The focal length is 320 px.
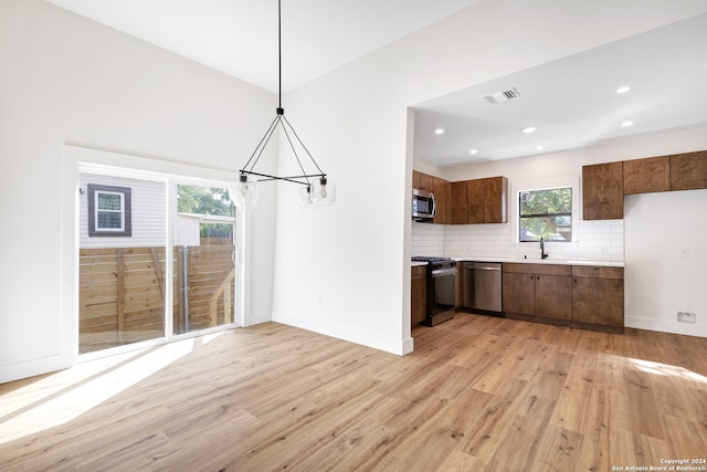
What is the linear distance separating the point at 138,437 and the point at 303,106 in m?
4.12

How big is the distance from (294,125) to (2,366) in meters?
4.03

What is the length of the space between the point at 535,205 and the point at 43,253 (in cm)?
678

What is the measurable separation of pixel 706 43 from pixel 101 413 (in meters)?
5.31

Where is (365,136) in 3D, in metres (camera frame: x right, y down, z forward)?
(0.14, -1.21, 3.84)

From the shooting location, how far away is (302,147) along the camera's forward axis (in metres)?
4.59

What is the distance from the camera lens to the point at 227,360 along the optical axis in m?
3.30

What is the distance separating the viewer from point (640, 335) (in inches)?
167

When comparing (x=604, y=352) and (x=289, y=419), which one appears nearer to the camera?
(x=289, y=419)

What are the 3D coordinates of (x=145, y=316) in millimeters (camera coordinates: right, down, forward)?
(-2462, 954, 3732)

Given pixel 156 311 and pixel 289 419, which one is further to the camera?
pixel 156 311

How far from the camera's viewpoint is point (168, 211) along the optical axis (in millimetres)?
3852

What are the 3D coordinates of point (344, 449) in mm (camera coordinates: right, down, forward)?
(-57, 1299, 1924)

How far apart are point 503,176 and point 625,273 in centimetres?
239

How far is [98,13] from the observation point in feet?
10.3

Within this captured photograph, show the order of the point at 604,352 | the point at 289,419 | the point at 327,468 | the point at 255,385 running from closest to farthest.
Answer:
the point at 327,468 < the point at 289,419 < the point at 255,385 < the point at 604,352

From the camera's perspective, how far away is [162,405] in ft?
7.98

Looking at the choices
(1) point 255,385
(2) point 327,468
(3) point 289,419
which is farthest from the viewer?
(1) point 255,385

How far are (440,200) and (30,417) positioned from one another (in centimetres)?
567

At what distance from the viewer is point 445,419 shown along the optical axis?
2.24 meters

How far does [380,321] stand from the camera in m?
3.66

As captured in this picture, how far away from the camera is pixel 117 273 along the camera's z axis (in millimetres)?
3510
